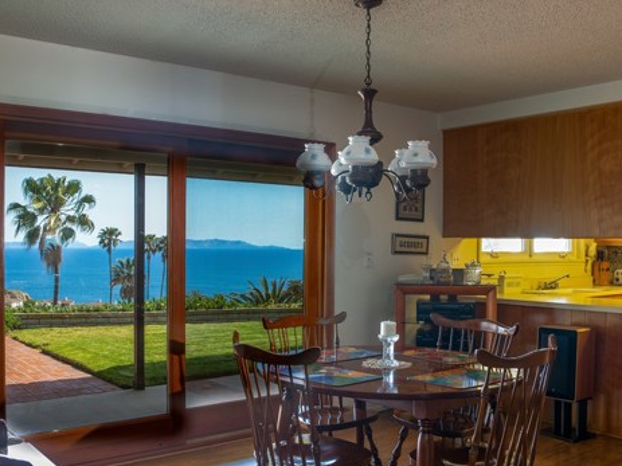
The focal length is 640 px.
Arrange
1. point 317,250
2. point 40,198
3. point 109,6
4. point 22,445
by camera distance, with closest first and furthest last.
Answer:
point 22,445
point 109,6
point 40,198
point 317,250

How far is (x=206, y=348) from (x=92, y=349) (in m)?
0.77

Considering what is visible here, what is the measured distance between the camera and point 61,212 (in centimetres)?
373

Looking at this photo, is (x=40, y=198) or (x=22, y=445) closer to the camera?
(x=22, y=445)

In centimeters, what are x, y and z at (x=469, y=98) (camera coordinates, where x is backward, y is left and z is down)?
(-501, -123, -104)

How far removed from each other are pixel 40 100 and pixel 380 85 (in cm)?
229

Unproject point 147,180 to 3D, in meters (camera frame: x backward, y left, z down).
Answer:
(-4.02, 1.04, -0.33)

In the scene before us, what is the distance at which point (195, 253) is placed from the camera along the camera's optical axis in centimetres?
426

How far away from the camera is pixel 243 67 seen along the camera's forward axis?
4.12m

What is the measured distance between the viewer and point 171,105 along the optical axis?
13.2ft

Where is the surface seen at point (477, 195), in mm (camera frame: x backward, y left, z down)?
(-5360, -1384, -312)

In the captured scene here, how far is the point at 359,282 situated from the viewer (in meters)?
4.96

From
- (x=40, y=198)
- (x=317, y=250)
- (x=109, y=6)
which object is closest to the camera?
(x=109, y=6)

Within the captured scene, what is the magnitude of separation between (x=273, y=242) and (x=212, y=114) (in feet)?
3.44

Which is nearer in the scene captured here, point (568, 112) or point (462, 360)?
point (462, 360)

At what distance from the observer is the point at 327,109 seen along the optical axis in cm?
479

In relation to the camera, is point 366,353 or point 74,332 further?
point 74,332

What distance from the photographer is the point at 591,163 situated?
4.69 meters

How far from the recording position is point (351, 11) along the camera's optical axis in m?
3.11

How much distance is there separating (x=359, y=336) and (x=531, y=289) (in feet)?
6.52

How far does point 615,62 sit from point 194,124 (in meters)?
2.65

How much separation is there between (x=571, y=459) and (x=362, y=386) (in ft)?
6.90

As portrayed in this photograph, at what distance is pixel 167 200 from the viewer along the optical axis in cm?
406
